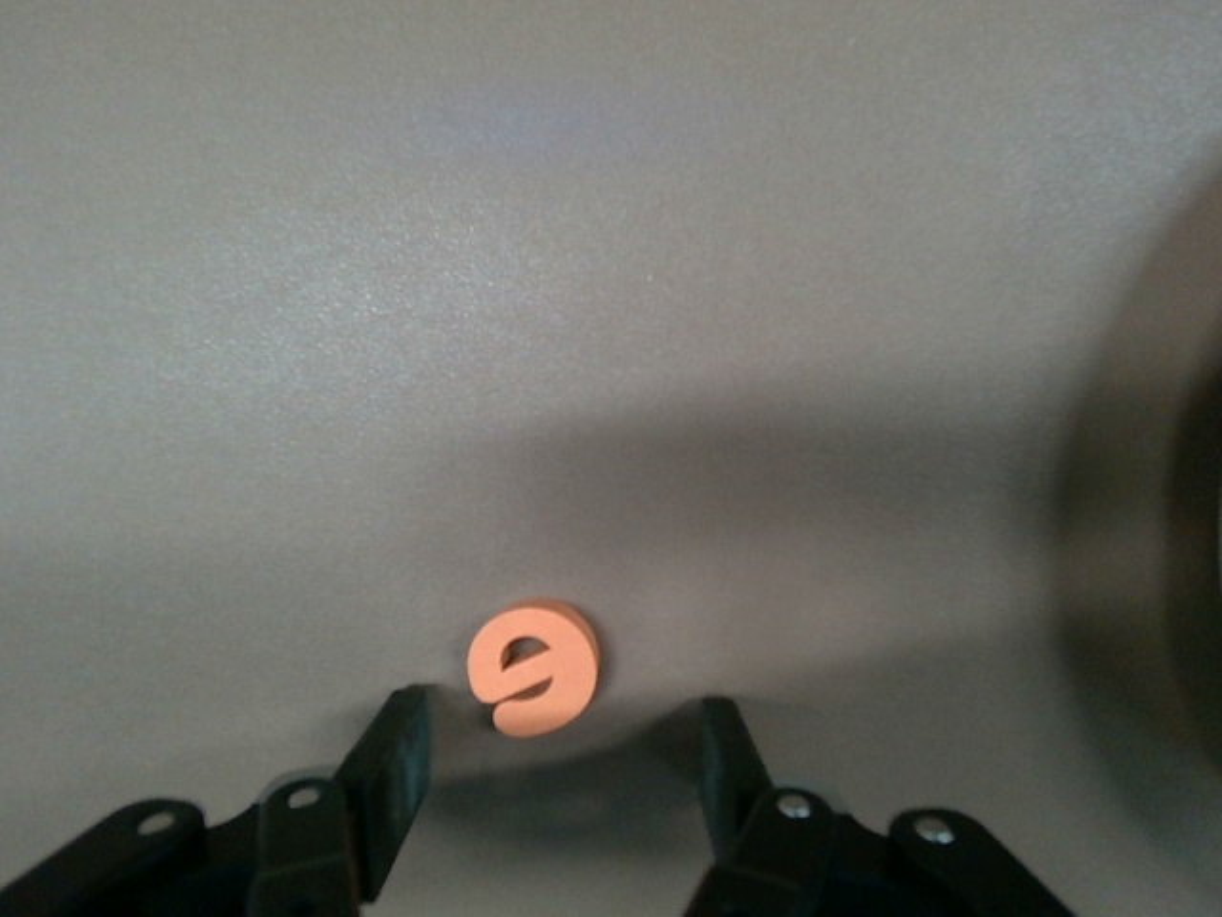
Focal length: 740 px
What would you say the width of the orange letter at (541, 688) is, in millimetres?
26 millimetres
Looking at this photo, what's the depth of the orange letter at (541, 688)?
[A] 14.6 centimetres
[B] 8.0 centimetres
A
